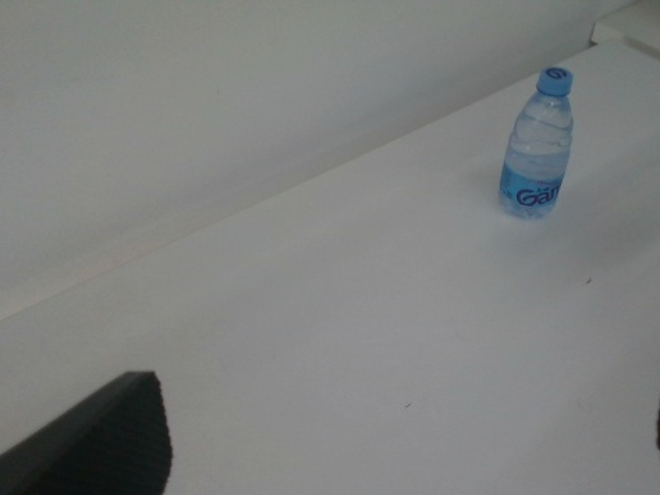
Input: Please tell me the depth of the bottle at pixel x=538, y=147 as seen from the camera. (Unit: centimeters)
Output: ~62.4 cm
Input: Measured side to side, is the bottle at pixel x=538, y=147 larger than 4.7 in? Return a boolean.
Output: false
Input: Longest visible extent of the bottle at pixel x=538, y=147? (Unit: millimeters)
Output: ~155 mm
